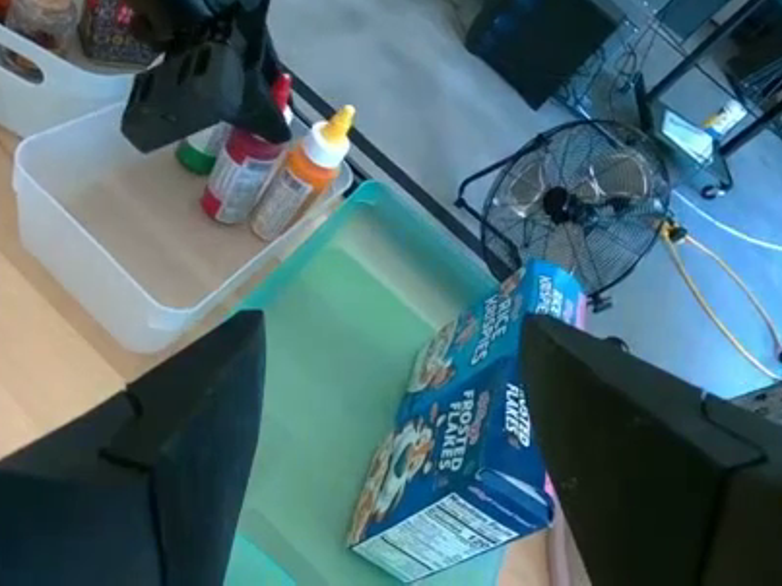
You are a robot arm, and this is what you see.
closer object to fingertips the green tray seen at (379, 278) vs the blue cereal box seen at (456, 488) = the blue cereal box
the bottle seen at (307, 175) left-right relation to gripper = left
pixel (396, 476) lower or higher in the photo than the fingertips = lower
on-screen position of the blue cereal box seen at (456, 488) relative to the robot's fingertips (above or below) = below
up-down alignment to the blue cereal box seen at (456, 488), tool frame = down: 148 millimeters
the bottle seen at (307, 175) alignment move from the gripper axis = left: 33 millimeters / down: 52 millimeters
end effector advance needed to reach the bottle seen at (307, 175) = 295 millimeters
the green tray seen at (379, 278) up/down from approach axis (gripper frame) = down: 146 millimeters
